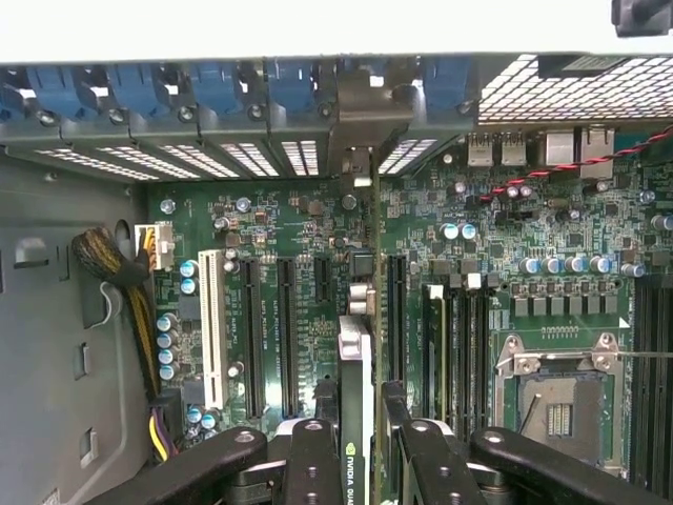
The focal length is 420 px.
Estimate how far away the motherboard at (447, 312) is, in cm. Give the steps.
Physical size ≈ 27.9 cm
Edge pixels: (158, 312), (643, 312)
Apparent size = 643 - 158 = 485 px
Depth = focal length × physical size / apparent size = 420 × 27.9 / 485 = 24.2 cm
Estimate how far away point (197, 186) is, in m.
0.230
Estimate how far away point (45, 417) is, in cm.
15.4
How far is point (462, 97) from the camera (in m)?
0.113
